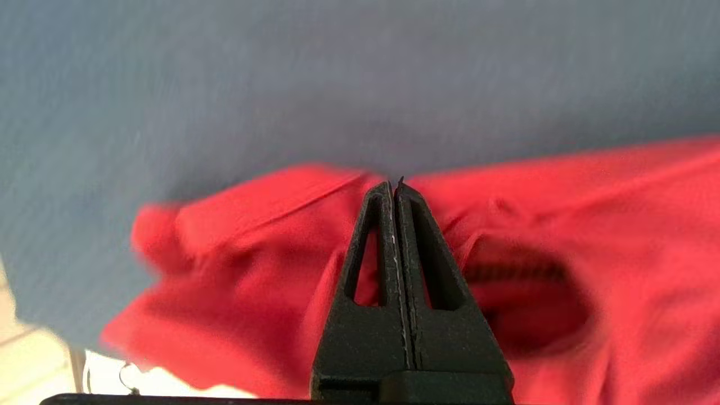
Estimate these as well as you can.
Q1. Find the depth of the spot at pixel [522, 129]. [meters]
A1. 0.132 meters from the camera.

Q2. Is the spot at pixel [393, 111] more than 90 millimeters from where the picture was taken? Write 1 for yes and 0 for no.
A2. 1

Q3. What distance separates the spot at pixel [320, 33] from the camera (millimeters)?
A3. The camera is 136 millimeters from the spot at pixel [320, 33].

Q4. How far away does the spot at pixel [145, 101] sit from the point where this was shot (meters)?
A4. 0.159 meters.

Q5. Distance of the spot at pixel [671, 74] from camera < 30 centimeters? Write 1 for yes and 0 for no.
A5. 1

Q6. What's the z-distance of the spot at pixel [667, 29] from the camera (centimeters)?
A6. Roughly 11.5 centimeters.

